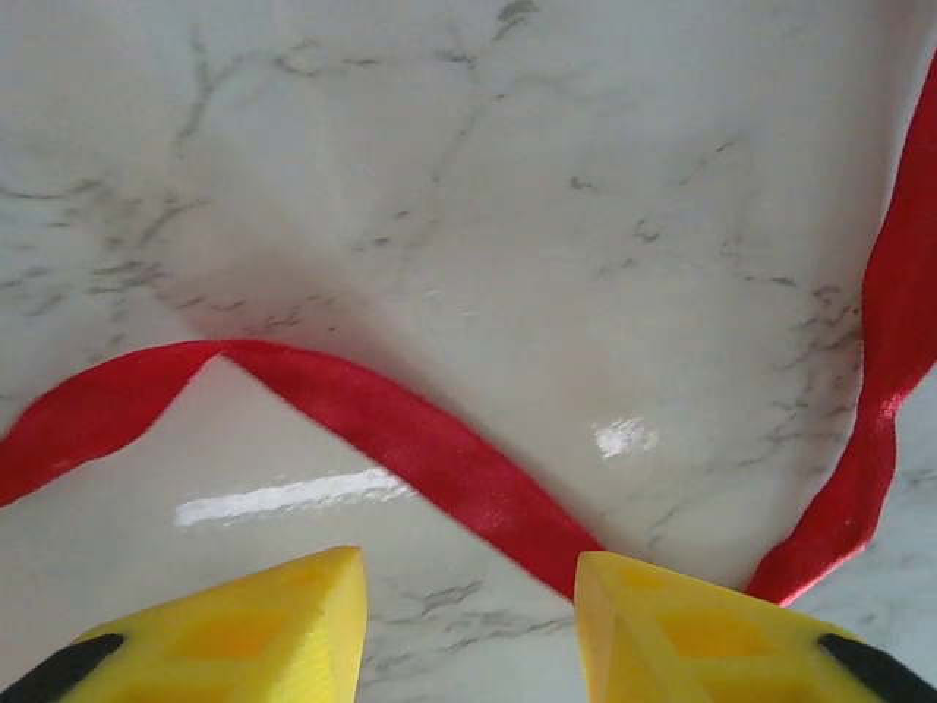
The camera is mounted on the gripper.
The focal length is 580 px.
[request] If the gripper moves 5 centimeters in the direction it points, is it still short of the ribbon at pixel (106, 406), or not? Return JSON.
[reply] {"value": false}
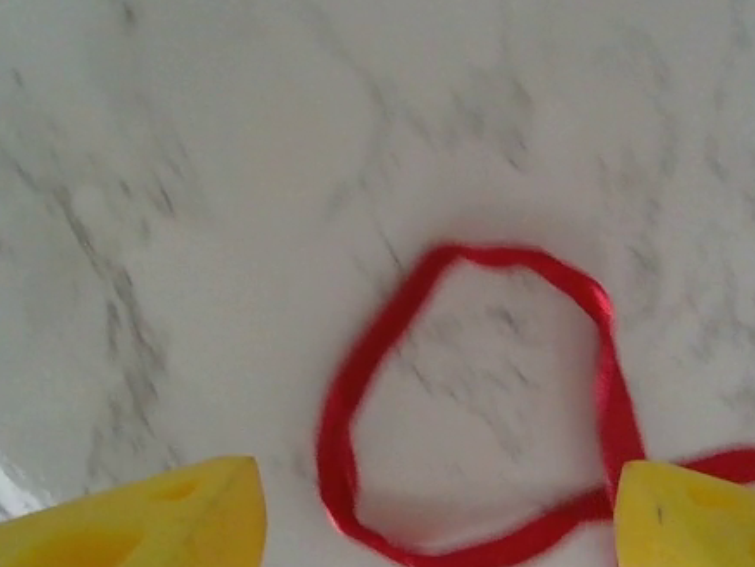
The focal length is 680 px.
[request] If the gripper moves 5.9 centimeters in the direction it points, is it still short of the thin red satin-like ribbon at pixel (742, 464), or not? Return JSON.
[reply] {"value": true}
